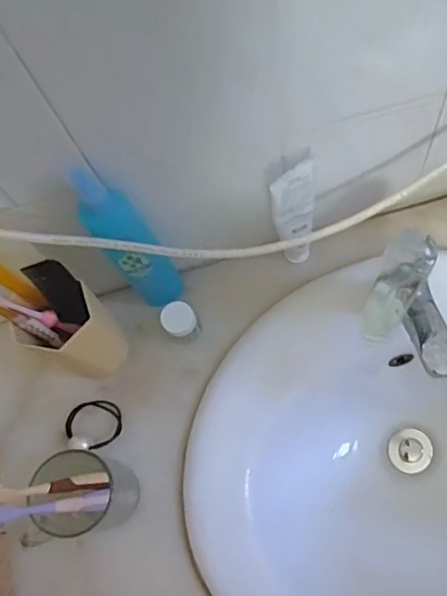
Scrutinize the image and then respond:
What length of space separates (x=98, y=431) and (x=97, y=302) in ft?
0.445

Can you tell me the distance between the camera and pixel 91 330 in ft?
1.956

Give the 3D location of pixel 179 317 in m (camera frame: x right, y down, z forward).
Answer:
(-0.041, 0.024, 0.562)

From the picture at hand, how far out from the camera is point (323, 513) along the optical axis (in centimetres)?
52.5

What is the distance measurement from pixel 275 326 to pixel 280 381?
0.059m

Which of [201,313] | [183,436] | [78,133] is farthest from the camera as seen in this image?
[201,313]

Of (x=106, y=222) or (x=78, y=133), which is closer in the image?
(x=78, y=133)

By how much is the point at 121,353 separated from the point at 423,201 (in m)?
0.386

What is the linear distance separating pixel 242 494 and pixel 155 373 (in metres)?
0.161

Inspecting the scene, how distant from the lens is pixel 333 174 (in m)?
0.511

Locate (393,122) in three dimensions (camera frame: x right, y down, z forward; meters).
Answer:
(0.157, -0.156, 0.475)

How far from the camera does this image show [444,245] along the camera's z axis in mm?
595

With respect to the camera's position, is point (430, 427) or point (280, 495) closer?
point (280, 495)

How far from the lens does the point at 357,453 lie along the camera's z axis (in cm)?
57.1

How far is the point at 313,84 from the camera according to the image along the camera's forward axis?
42.7 centimetres

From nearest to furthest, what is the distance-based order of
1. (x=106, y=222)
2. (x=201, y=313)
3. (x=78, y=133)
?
1. (x=78, y=133)
2. (x=106, y=222)
3. (x=201, y=313)

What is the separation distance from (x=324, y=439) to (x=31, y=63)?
16.49 inches

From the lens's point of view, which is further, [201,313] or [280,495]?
[201,313]

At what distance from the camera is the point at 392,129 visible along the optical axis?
1.582 ft

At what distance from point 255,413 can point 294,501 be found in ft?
0.334

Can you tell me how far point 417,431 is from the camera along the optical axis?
0.646 metres

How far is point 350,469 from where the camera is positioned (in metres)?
0.560

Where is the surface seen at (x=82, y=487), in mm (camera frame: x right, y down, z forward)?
(-127, 179, 501)
